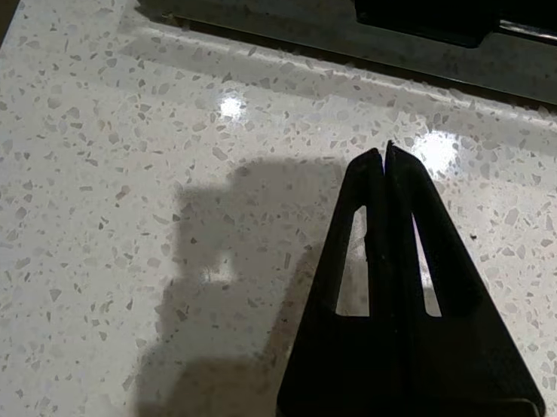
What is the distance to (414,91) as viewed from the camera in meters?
0.19

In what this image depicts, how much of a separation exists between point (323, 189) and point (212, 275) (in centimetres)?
5.4

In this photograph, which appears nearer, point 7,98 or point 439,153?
point 439,153

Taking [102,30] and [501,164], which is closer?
[501,164]

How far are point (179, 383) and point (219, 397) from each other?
16 millimetres

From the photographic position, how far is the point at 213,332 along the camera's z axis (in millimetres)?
190

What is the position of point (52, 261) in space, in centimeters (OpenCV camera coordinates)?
(-8.5, 2.0, 20.1)

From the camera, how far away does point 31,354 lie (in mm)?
197

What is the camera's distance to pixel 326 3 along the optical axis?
151 millimetres

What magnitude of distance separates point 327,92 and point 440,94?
4.6cm

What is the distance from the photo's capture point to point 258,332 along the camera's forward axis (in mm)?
187

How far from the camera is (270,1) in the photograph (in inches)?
6.38

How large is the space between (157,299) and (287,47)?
11.3cm

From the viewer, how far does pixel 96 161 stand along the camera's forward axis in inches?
8.07

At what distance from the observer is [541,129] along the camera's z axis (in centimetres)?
18.4

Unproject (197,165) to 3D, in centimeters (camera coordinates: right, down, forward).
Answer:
(-3.1, -1.7, 20.0)

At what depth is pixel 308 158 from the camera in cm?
19.4

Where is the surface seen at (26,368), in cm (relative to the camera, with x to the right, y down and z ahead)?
(-9.2, 5.9, 19.7)

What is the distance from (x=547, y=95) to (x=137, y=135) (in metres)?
0.16

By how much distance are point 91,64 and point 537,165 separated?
0.18 m
